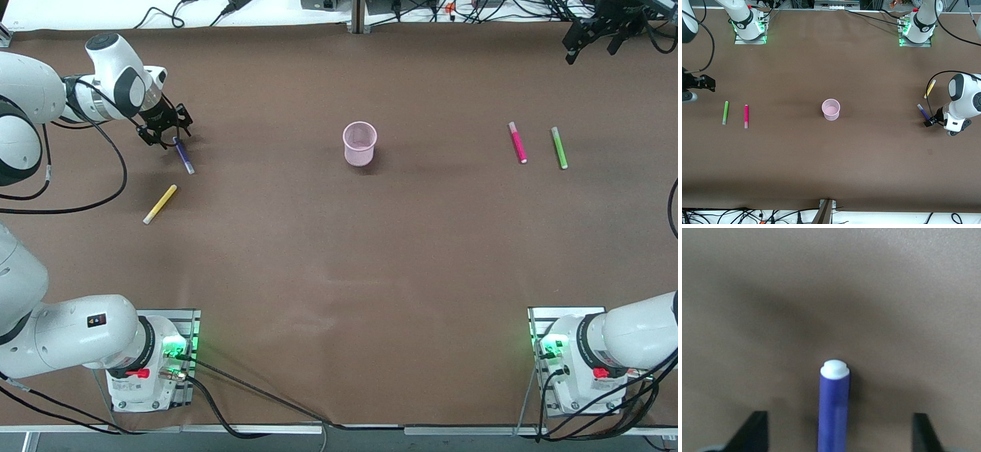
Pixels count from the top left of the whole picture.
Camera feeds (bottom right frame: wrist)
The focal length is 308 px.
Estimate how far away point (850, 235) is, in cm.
14.7
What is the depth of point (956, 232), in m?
0.147
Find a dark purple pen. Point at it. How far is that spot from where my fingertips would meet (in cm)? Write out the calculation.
Where the fingertips would meet: at (839, 424), depth ≈ 16.4 cm
Dark purple pen: at (834, 427), depth ≈ 15.7 cm
Forward = object depth − fingertip depth = 15.7 − 16.4 = -0.7 cm
Right of the fingertips ≈ -0.2 cm
Down from the fingertips ≈ -0.1 cm
Straight-line distance = √(forward² + right² + down²) = √((-0.7)² + (-0.2)² + (-0.1)²) = 0.7 cm
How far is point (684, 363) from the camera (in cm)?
16.3
